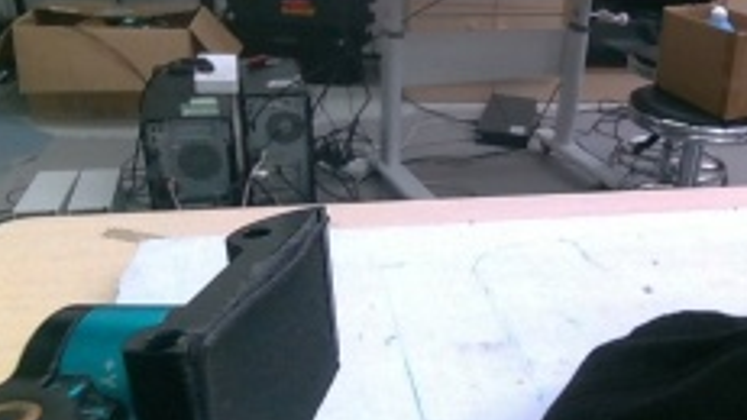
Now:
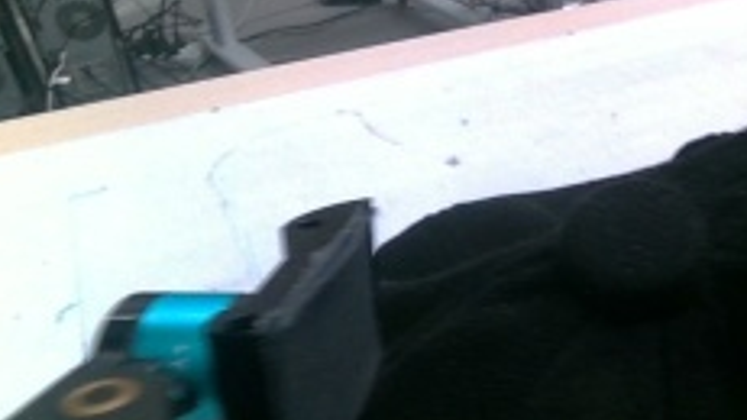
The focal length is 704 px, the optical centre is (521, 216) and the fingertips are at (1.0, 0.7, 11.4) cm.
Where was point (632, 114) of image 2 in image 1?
out of view
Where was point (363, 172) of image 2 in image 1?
[583, 286]
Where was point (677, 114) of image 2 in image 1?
out of view
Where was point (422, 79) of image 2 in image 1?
[621, 225]
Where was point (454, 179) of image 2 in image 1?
[649, 302]
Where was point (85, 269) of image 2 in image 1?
[399, 316]
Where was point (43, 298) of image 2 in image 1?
[374, 329]
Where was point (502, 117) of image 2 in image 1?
[684, 264]
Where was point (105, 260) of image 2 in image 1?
[411, 312]
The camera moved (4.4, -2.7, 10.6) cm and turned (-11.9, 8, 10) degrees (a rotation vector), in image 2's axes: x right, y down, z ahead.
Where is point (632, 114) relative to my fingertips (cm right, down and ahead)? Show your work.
Match in image 1: out of view, so can't triangulate
Depth by eye: about 34.0 cm
Right of the camera = (x - centre x) * depth / focal length = (632 - 521) * 34.0 / 704 = 5.4 cm
Down from the camera = (y - centre y) * depth / focal length = (114 - 216) * 34.0 / 704 = -4.9 cm
Offset = (right, down, depth) - fingertips = (5.4, -4.9, 34.0) - (1.0, 0.7, 11.4) = (4.4, -5.6, 22.6) cm
Between the fingers? no
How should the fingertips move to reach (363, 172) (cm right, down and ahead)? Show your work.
Match in image 1: (583, 286)
Lens distortion: small
With the camera's turn undone = (583, 286) rotated by (11.9, -8, -10) degrees = (483, 137)
Disparity in x = 483 - 363 = 120 px
Pixels from centre = 483 - 521 = -38 px
Depth = (focal length * move right - pixels from centre * move ahead) / disparity = (704 * 4.4 - (-38) * 10.6) / 120 = (3097.6 - (-402.8)) / 120 = 3500.4 / 120 = 29.2 cm
Right of the camera = (x - centre x) * depth / focal length = (363 - 521) * 29.2 / 704 = -6.6 cm
Down from the camera = (y - centre y) * depth / focal length = (172 - 216) * 29.2 / 704 = -1.8 cm
Offset = (right, down, depth) - fingertips = (-6.6, -1.8, 29.2) - (1.0, 0.7, 11.4) = (-7.6, -2.5, 17.8) cm
Between the fingers? no
